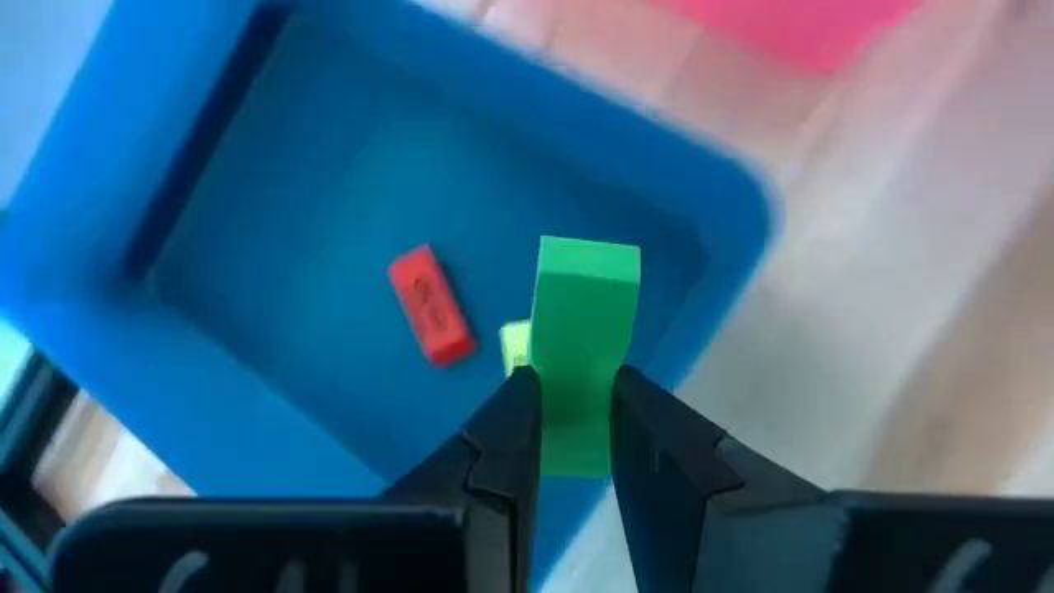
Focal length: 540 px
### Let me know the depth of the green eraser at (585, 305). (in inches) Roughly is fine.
4 inches

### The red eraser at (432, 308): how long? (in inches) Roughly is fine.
2 inches

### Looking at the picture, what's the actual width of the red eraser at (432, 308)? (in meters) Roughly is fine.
0.02 meters

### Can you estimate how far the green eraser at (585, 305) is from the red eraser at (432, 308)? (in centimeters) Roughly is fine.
14 centimeters

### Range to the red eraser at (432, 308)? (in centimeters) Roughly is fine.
23 centimeters

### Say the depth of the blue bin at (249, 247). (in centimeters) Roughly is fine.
26 centimeters

